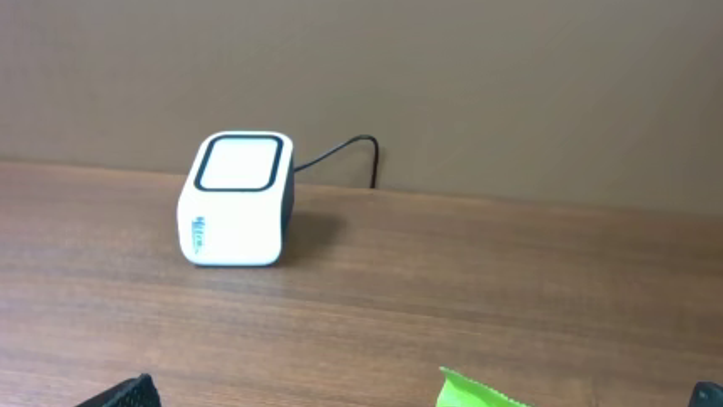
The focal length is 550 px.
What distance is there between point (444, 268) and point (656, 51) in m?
0.307

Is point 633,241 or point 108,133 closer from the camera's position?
point 633,241

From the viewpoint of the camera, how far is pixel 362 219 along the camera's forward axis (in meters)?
0.575

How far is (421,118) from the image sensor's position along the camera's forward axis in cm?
60.8

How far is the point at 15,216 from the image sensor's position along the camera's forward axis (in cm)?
60.4

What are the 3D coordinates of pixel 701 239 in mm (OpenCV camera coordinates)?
(346, 37, 517)

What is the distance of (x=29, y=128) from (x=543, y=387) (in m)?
0.701

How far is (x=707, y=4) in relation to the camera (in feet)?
1.602

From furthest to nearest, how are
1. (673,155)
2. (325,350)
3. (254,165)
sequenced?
(673,155), (254,165), (325,350)

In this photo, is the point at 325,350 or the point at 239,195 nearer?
the point at 325,350

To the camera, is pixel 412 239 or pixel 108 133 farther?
pixel 108 133

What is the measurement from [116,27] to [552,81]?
489 millimetres

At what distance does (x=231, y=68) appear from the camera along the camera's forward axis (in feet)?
2.087

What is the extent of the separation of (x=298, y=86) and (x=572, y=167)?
12.64 inches

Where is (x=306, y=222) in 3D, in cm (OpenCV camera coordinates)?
(-5.5, 2.0, 57.5)

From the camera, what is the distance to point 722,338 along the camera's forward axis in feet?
1.252

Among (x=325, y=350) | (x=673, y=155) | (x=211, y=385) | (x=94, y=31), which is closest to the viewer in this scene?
(x=211, y=385)

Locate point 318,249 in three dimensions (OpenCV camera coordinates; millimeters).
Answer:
(-39, 44, 523)

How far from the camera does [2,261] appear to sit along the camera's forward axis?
1.699 feet

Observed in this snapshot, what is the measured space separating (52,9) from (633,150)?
0.669 metres

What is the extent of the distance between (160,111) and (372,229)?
312 millimetres

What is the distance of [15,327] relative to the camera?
43.2 cm

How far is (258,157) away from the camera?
52.4 cm
